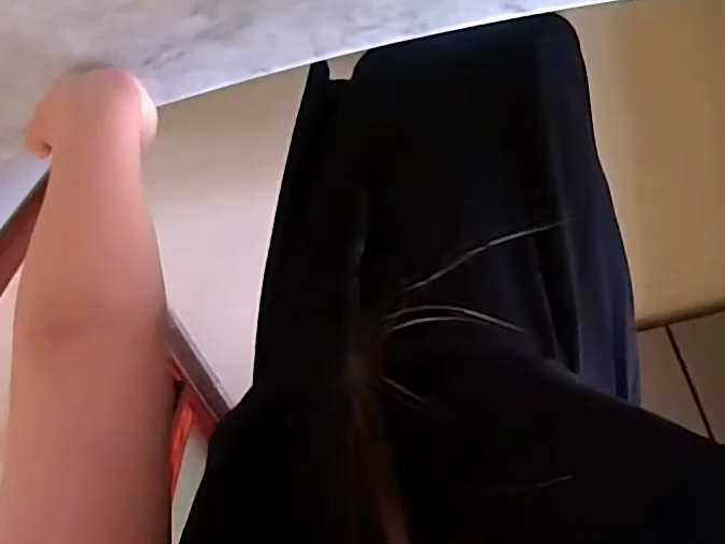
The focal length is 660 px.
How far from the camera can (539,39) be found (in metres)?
0.80

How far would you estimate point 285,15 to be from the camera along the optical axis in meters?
0.45

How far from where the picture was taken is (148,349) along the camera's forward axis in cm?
32.8

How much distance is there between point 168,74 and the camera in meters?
0.49

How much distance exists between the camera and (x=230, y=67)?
18.88 inches

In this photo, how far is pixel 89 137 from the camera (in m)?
0.40
